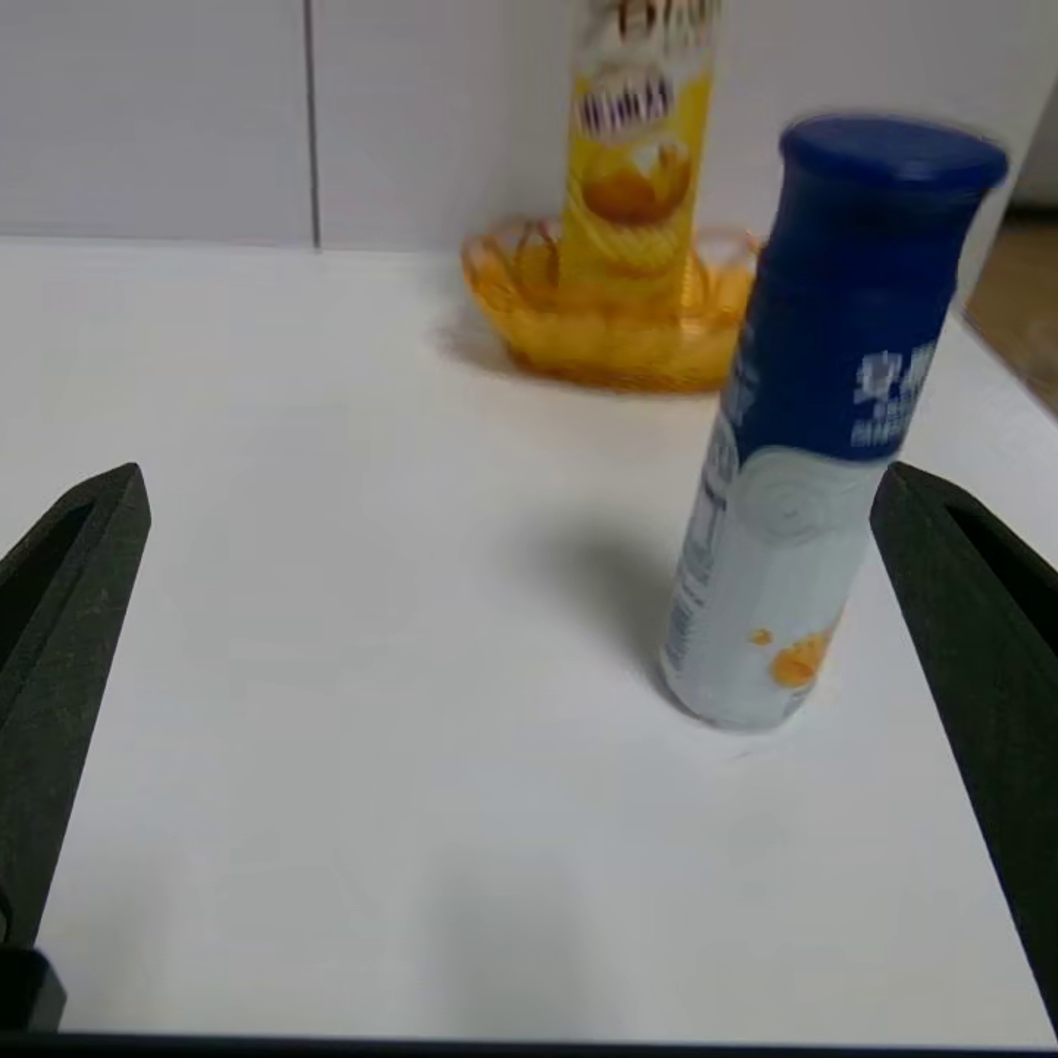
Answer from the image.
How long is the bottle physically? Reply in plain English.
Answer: I'd put the bottle at 18.0 cm.
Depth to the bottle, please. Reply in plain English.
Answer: It's about 24.0 cm away.
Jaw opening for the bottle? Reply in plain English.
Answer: Close to 4.7 cm.
